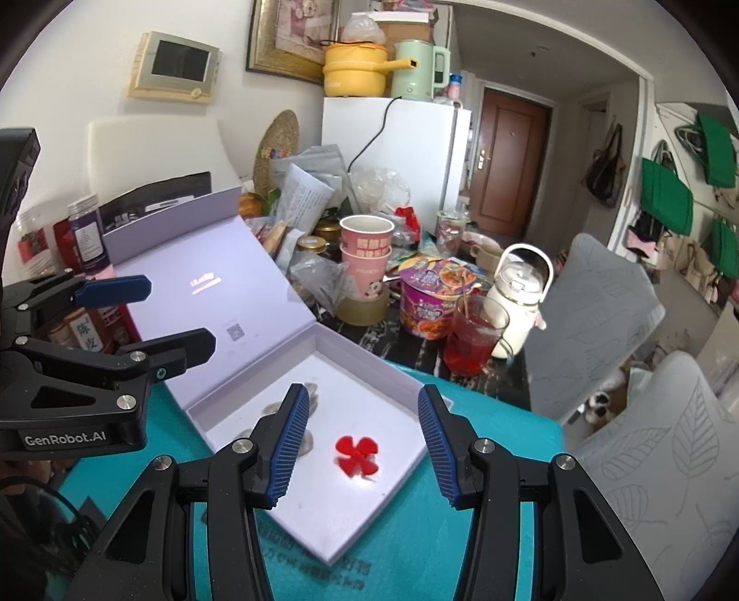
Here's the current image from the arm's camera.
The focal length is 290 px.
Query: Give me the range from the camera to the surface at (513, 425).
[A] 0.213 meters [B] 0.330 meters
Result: B
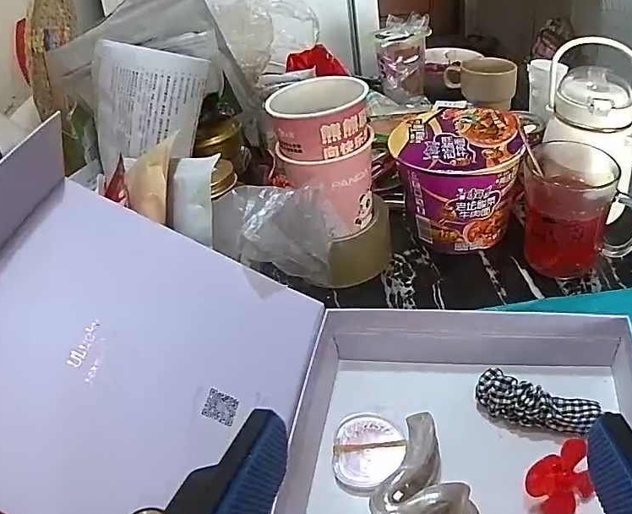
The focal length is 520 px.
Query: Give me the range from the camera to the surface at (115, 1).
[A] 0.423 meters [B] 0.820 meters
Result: B
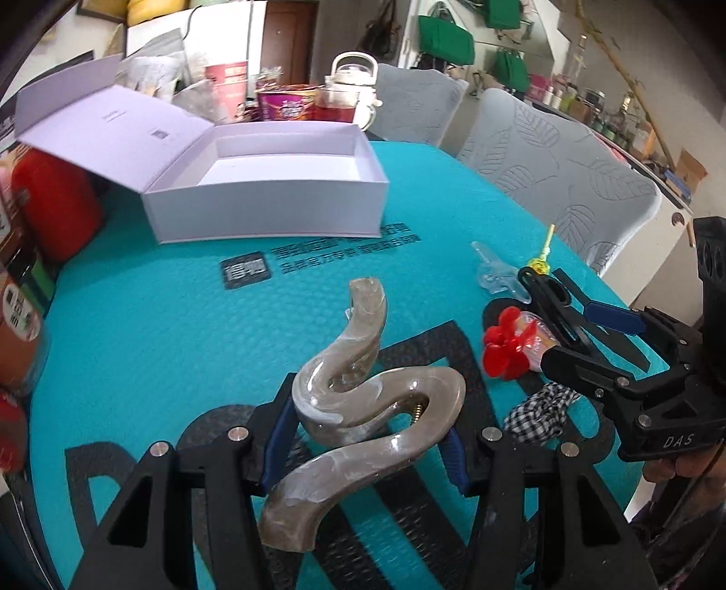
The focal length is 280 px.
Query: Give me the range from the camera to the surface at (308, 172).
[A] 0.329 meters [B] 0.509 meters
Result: A
